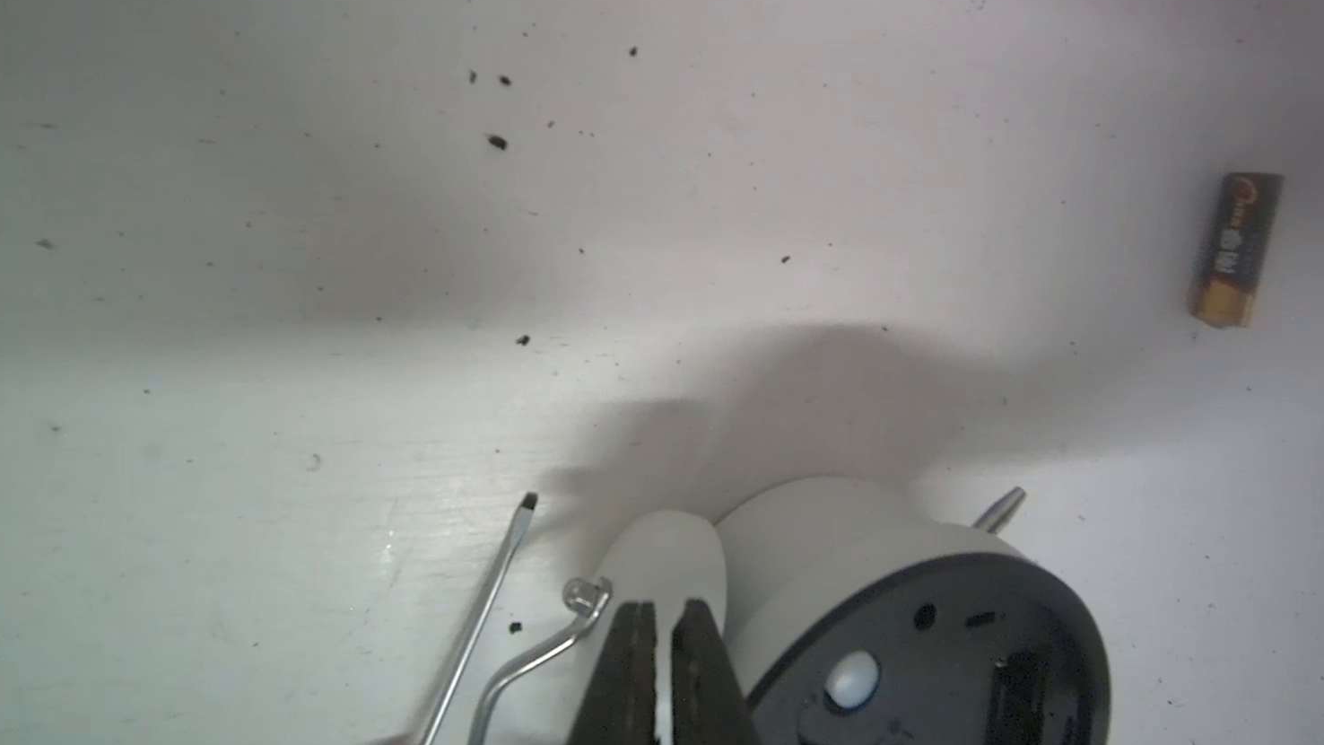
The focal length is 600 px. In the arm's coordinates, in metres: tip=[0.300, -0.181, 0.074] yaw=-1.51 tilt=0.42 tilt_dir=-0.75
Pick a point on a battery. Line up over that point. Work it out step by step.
Battery: at (1236, 253)
Going straight down, the gripper lands at: (591, 451)
Gap right in the picture ≈ 0.220 m
Gap up in the picture ≈ 0.040 m
Picture right, in the arm's axes = (cos(yaw), sin(yaw)) = (cos(-1.51), sin(-1.51)) = (0.061, -0.998)
Picture up, in the arm's axes = (-sin(yaw), cos(yaw)) = (0.998, 0.061)
Move = gap right · picture right + gap up · picture up = 0.220 · (0.061, -0.998) + 0.040 · (0.998, 0.061) = (0.053, -0.217) m
New position = tip + move = (0.300, -0.181) + (0.053, -0.217) = (0.353, -0.398) m
Length of the move = √(0.053² + (-0.217)²) = 0.223 m
Already lined up (within 0.02 m)? 0.223 ≥ 0.02, so no
